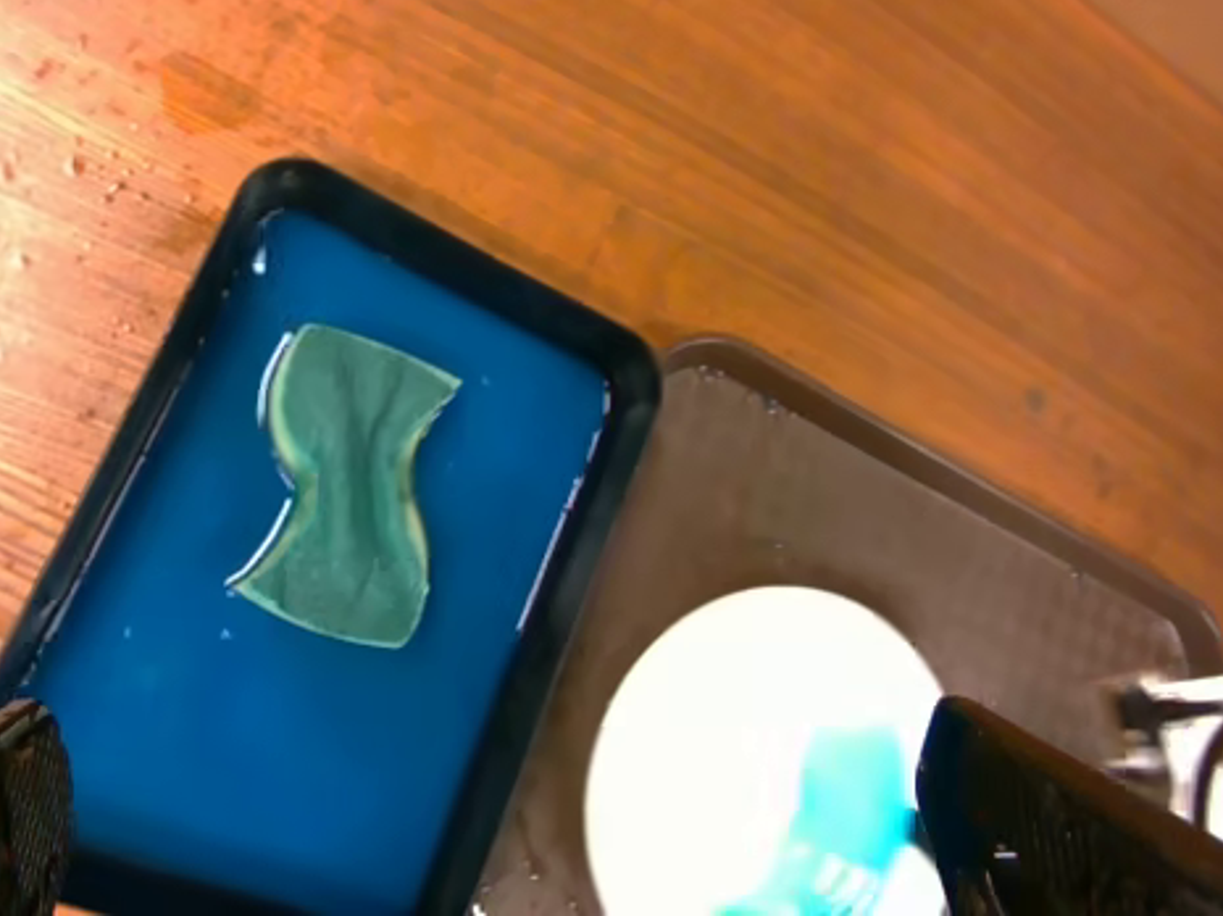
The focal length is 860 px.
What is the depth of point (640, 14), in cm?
41.7
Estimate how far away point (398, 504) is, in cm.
32.3
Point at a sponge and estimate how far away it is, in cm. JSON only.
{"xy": [356, 398], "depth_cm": 32.3}
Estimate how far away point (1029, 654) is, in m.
0.451
